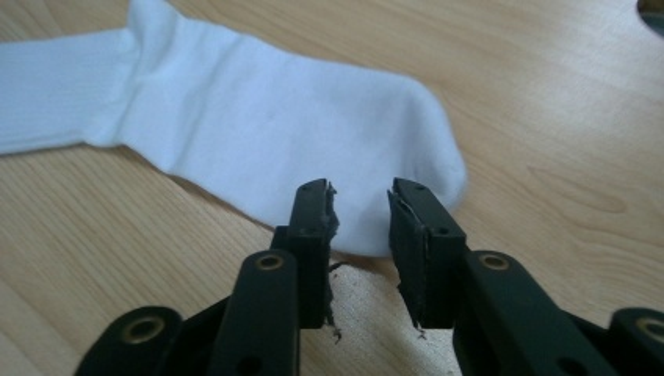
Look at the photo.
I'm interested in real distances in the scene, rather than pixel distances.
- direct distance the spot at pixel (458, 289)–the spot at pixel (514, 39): 15.1 centimetres
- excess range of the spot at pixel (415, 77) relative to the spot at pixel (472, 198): 2.9 centimetres
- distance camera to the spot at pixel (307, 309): 7.6 centimetres
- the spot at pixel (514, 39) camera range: 17.0 centimetres
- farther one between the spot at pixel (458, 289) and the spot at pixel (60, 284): the spot at pixel (60, 284)
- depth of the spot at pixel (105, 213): 13.3 centimetres
